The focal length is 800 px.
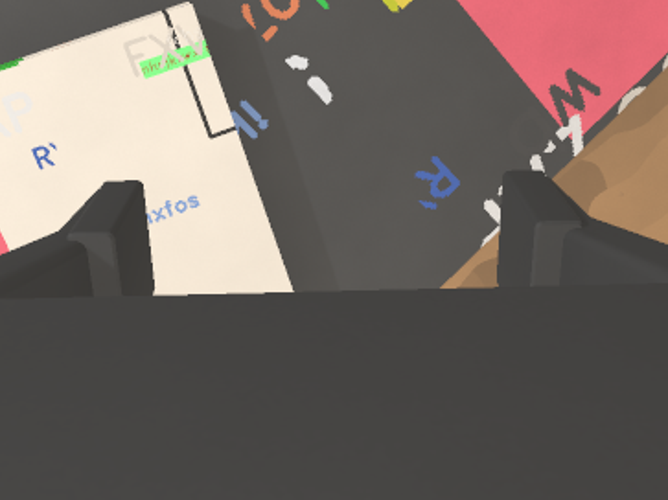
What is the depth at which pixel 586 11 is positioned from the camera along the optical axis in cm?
29.1

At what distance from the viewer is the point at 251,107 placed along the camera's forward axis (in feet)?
0.895

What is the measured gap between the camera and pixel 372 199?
296 mm

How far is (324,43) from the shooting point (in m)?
0.271

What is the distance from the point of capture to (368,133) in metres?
0.287

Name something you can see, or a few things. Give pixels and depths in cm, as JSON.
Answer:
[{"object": "book", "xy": [50, 153], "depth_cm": 24.9}]

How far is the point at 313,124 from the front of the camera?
280 millimetres
